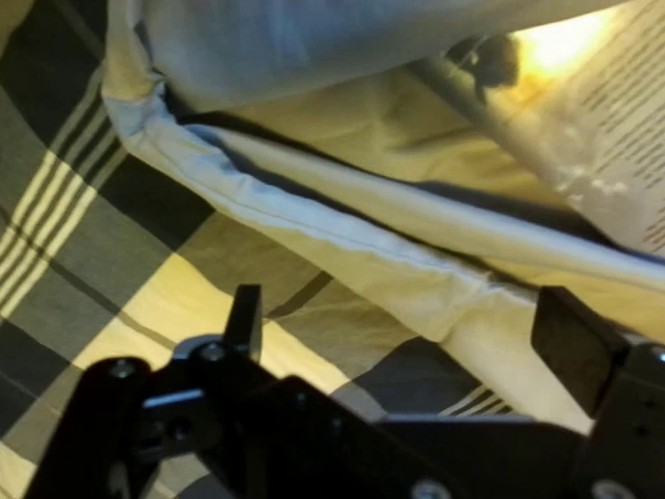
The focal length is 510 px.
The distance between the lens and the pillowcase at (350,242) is 0.252 m.
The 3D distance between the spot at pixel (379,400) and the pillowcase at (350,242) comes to 0.169 m.
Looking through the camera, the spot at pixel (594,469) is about 0.075 m away.
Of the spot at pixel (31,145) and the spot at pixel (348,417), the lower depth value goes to the spot at pixel (348,417).
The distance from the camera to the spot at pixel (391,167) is 0.247 m.
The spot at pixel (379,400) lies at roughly 0.374 m from the camera.
